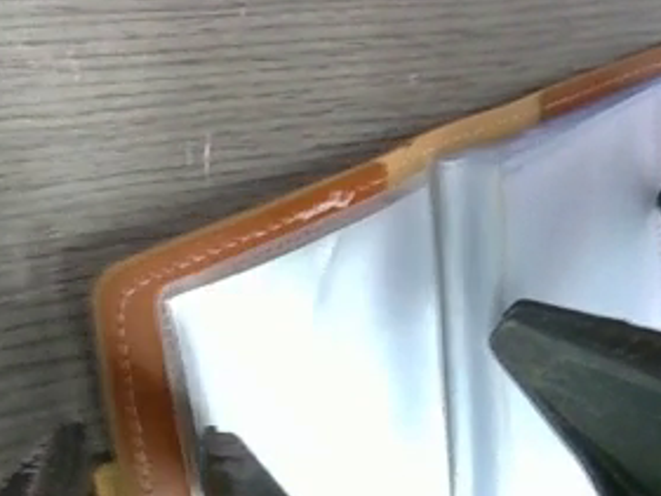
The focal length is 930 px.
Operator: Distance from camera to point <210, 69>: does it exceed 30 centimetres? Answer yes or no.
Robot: No.
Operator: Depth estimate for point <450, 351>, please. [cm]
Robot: ~18.7 centimetres.
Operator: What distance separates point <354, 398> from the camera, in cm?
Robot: ~17.4 centimetres.
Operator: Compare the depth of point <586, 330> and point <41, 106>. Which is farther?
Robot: Point <586, 330>.
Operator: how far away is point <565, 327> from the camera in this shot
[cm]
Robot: ~16.5 centimetres.
